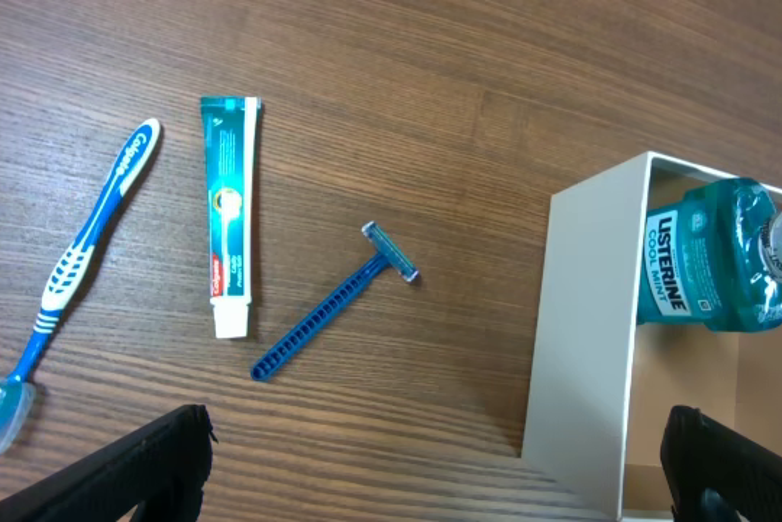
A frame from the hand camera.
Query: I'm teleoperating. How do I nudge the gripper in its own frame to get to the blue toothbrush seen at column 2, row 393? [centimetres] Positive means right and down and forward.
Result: [-21.3, +8.6, +10.5]
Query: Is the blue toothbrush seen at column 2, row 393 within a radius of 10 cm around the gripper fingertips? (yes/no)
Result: No.
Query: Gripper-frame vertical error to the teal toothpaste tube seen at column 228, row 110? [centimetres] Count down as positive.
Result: -3.1
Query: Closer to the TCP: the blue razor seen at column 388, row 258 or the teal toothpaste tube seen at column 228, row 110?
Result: blue razor
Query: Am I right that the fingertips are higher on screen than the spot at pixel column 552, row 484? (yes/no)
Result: Yes.
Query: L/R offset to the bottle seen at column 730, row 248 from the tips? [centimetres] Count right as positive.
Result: +13.7
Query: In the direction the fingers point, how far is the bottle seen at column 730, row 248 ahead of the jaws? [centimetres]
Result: 12.8
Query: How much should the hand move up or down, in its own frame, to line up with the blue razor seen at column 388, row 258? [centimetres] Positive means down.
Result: +5.4
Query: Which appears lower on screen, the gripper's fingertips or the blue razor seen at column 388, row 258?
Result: The gripper's fingertips.
